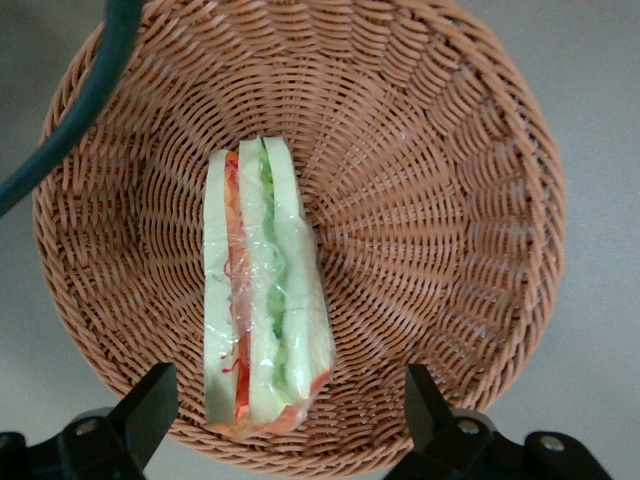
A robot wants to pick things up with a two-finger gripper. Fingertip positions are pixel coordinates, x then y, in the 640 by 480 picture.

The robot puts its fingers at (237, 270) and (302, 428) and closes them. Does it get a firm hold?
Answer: No

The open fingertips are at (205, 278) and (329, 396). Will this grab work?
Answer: No

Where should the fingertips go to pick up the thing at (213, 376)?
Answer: [[201, 324], [332, 303]]

